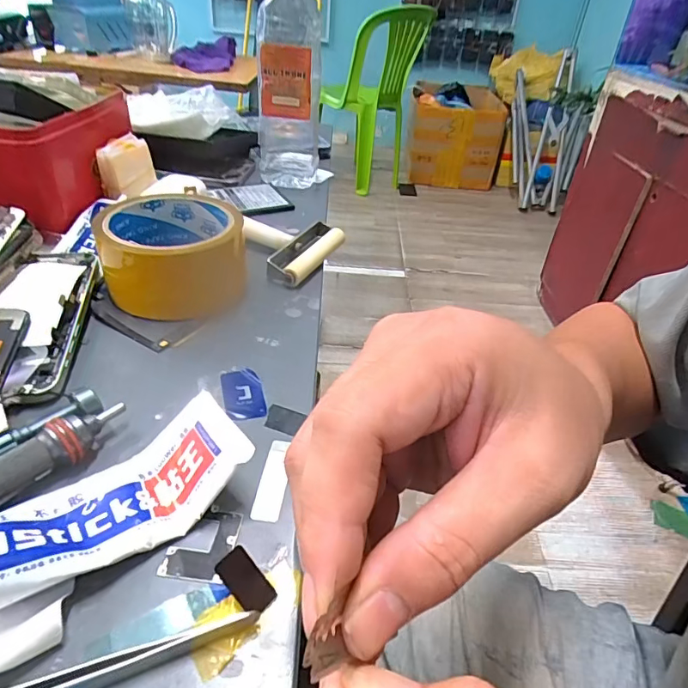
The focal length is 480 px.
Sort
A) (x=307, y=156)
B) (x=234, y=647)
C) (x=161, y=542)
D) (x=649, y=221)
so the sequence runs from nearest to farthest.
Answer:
(x=234, y=647), (x=161, y=542), (x=307, y=156), (x=649, y=221)

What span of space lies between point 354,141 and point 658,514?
2.235m

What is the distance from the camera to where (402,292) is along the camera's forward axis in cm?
174.6

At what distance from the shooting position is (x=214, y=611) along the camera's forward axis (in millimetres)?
183

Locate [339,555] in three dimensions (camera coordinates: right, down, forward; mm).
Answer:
(-1, 53, 120)

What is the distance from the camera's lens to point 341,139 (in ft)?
8.433

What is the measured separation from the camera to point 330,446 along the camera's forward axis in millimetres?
127

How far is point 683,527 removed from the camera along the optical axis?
1.024 m

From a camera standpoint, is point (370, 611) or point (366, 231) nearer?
point (370, 611)

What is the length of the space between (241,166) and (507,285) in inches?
55.14

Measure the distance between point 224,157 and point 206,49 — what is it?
0.828m

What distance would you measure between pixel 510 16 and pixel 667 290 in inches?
105.18

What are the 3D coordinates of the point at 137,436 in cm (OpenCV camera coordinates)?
(-10.4, 4.7, 24.5)

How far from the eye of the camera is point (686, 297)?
29.8 centimetres

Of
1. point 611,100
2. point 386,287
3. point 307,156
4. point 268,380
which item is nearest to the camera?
point 268,380

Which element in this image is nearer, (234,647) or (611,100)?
(234,647)

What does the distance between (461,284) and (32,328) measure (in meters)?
1.680

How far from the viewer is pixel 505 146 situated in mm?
2454

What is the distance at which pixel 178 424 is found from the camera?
8.82 inches

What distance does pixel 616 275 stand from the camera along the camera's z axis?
3.912 ft

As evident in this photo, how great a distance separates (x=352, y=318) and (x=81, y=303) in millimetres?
1271

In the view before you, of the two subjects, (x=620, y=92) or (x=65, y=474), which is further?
(x=620, y=92)

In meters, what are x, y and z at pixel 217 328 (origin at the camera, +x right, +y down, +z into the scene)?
(-0.083, -0.010, 0.320)
